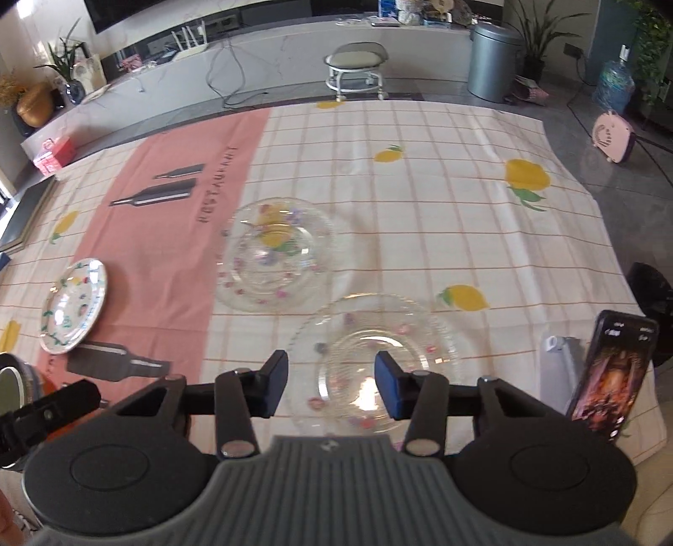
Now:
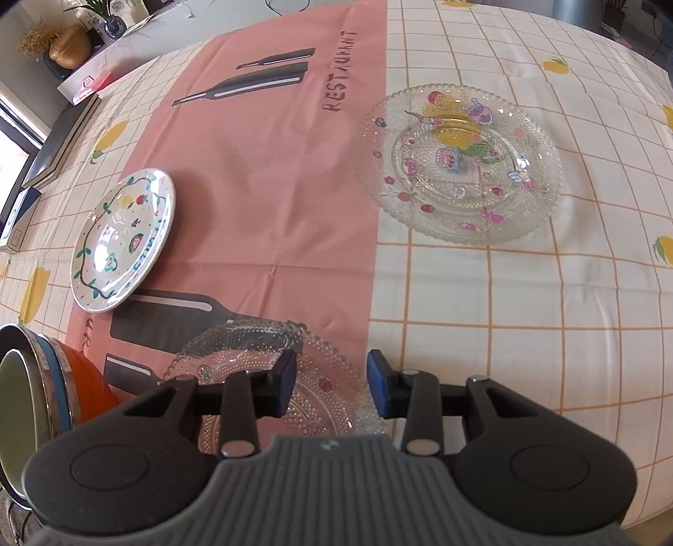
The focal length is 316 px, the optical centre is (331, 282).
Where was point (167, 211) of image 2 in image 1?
[102, 290]
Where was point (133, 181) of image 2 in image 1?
[81, 266]
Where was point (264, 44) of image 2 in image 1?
[175, 156]
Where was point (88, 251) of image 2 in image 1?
[51, 313]
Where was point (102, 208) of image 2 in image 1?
[61, 282]
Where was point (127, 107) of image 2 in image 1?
[78, 198]
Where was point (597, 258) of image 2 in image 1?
[363, 313]
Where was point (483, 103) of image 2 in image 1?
[299, 208]
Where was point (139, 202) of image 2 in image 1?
[85, 282]
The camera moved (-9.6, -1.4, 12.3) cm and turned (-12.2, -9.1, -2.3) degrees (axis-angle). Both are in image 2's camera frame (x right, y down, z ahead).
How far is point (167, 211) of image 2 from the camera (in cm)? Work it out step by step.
Same point in image 1: (102, 290)
Lens distortion: too large to triangulate
Depth by eye ≈ 22.0 cm
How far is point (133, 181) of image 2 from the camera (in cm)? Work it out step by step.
Same point in image 1: (81, 266)
Lens distortion: too large to triangulate
Depth by eye ≈ 25.0 cm
